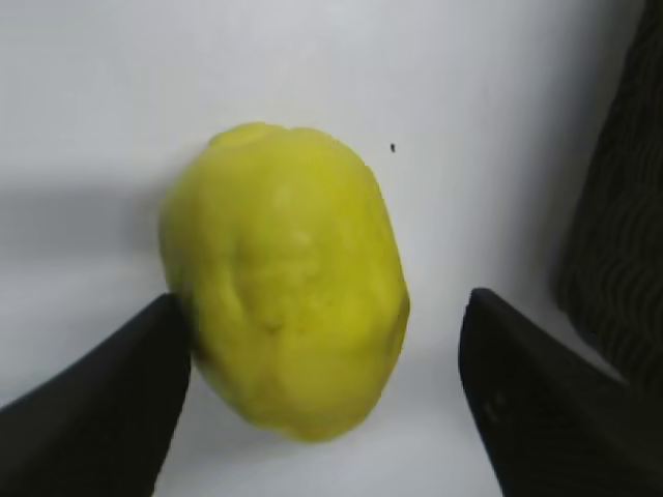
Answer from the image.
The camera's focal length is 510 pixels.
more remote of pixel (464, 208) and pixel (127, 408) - pixel (464, 208)
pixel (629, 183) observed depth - 14 cm
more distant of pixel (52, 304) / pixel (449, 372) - pixel (449, 372)
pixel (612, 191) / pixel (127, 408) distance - 14 cm
